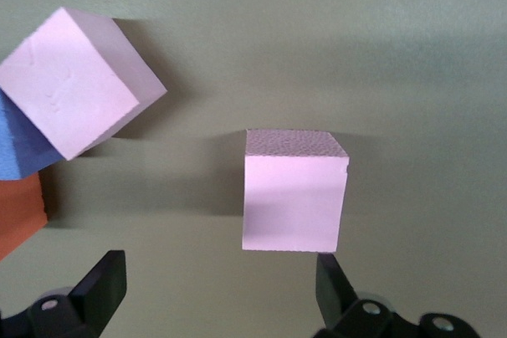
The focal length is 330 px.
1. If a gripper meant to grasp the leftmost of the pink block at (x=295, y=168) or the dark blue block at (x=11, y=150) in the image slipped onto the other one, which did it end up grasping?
The pink block.
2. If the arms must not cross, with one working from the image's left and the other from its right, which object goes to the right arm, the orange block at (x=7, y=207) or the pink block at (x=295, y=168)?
The pink block.
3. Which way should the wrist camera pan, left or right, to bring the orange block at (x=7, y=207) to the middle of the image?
Left.
